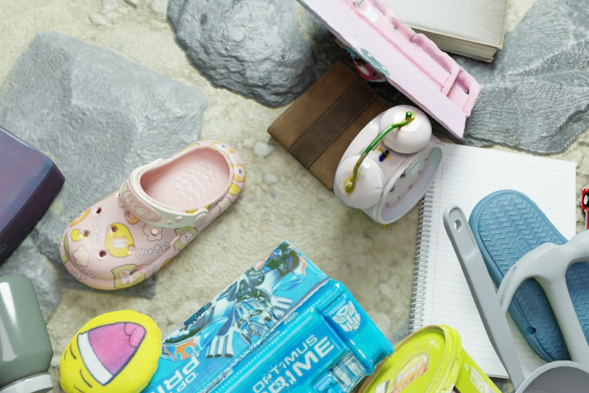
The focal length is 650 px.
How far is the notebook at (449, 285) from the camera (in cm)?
69.9
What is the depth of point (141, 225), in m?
0.595
